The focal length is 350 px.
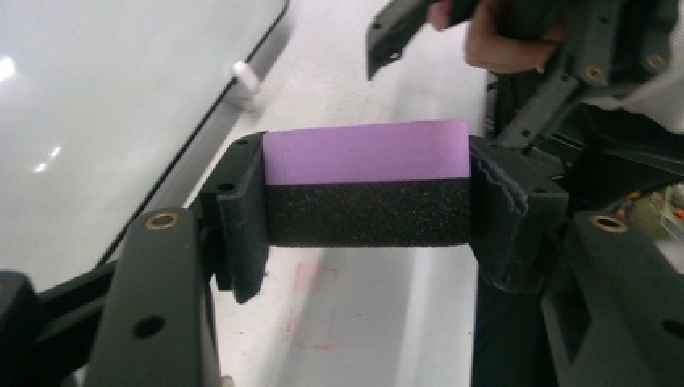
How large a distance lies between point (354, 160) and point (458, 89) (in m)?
0.28

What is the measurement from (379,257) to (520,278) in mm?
141

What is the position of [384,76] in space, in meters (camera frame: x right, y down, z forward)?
(0.038, -0.104, 0.311)

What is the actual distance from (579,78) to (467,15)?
70mm

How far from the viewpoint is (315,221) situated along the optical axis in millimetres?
100

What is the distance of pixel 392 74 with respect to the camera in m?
0.32

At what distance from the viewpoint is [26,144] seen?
0.13 m

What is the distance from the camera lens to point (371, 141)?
0.10 metres

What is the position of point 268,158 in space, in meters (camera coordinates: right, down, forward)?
(-0.020, -0.010, 0.097)

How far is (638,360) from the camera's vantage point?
0.05 meters

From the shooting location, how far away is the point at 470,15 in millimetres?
176

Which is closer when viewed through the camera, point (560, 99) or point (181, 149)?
point (560, 99)

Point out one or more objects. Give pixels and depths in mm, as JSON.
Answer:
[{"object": "eraser", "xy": [367, 194], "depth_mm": 97}]

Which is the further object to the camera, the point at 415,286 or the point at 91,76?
the point at 415,286

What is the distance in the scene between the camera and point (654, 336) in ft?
0.16

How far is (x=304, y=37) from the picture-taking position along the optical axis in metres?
0.31

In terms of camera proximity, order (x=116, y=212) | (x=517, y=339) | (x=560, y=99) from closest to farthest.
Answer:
(x=560, y=99), (x=116, y=212), (x=517, y=339)

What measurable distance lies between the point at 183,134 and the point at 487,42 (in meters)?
0.17
